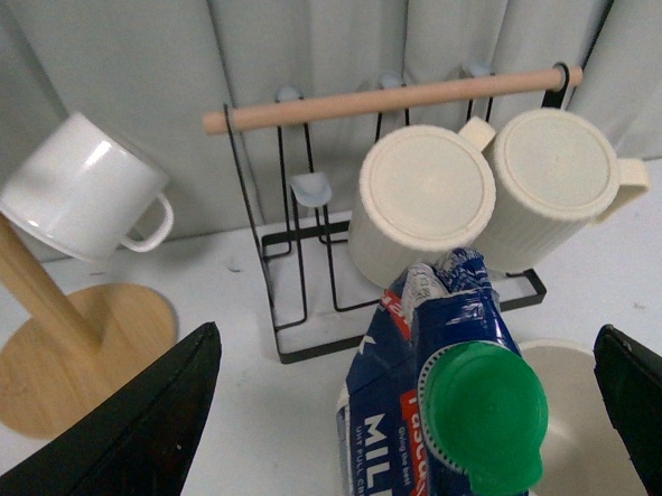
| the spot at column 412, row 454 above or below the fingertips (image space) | below |
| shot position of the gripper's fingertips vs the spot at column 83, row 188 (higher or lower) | lower |
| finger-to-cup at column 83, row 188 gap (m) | 0.22 |
